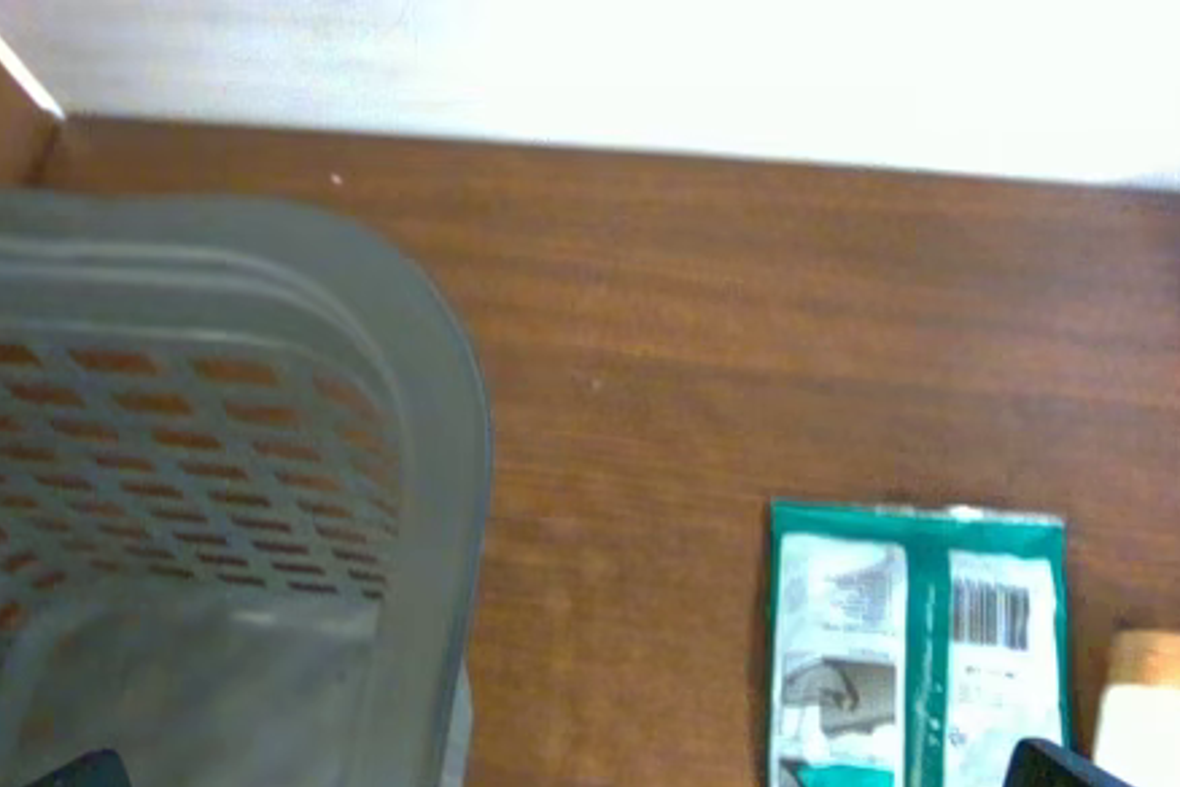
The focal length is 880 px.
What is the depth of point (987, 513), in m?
0.450
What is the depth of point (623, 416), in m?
0.492
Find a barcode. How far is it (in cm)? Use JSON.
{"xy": [992, 607], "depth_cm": 41.7}
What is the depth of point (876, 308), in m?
0.509
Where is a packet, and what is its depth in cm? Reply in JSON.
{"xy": [914, 594], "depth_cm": 42.4}
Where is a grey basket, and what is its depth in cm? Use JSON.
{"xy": [101, 419], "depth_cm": 27.3}
